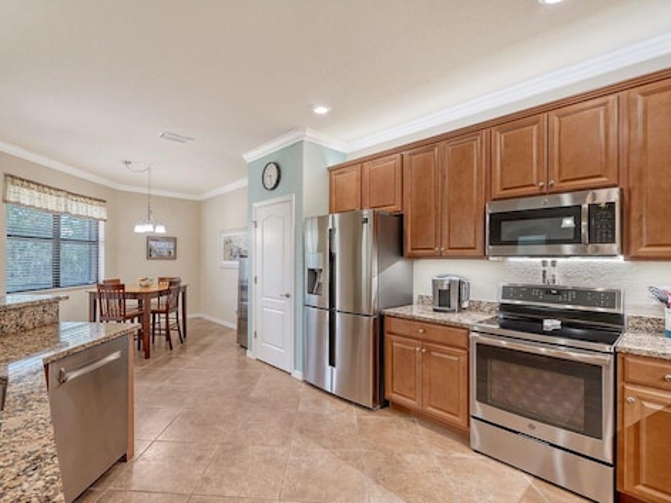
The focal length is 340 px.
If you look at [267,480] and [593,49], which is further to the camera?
[593,49]

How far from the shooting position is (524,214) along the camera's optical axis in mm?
2432

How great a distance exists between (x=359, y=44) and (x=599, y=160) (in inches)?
63.9

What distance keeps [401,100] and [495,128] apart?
846 millimetres

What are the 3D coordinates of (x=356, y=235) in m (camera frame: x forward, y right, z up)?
(3.01, 0.17, 0.14)

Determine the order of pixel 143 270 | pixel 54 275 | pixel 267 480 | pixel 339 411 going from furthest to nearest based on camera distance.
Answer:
pixel 143 270 → pixel 54 275 → pixel 339 411 → pixel 267 480

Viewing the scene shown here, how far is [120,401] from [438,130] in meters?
3.33

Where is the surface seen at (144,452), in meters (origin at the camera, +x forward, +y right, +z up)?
(2.20, -1.30, -1.36)

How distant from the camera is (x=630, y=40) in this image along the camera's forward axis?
7.64 ft

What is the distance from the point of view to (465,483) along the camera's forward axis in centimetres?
206

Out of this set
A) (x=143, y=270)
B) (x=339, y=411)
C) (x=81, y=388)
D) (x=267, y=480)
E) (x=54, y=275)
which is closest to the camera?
(x=81, y=388)

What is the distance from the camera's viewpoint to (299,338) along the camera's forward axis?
367cm

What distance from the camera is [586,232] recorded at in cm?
220

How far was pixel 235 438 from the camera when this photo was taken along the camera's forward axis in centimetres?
243

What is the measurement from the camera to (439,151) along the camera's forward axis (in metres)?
2.87

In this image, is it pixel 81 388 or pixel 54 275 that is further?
pixel 54 275

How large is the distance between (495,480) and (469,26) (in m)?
2.68

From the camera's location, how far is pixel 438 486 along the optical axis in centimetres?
203

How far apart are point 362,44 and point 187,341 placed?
4716 millimetres

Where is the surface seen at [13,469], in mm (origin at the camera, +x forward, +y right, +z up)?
(631, -648, -437)

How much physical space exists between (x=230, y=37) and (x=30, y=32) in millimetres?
1188

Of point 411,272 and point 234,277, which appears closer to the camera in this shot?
point 411,272

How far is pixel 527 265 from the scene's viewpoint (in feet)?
8.93
